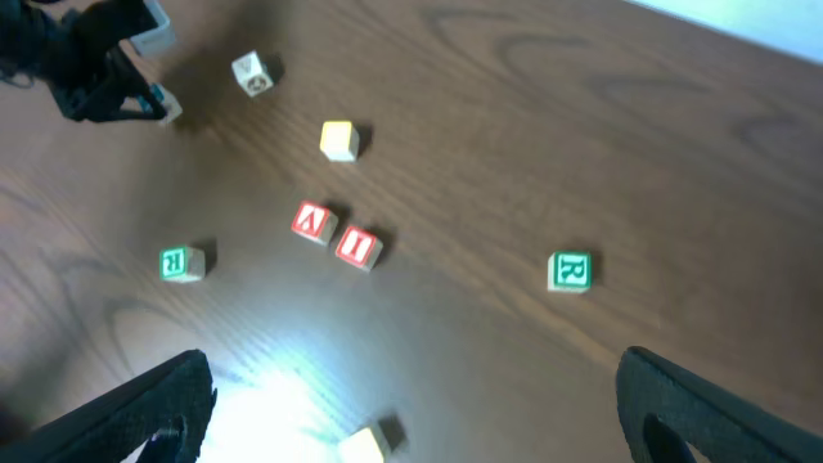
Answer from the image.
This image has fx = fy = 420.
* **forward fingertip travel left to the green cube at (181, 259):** 11.5 inches.
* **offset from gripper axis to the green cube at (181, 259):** 9.0 inches to the left / 5.1 inches down.
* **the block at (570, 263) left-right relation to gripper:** Right.
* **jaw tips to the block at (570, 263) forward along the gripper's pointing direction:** 9.3 inches.
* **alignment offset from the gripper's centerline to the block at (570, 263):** 5.3 inches to the right / 3.9 inches down.
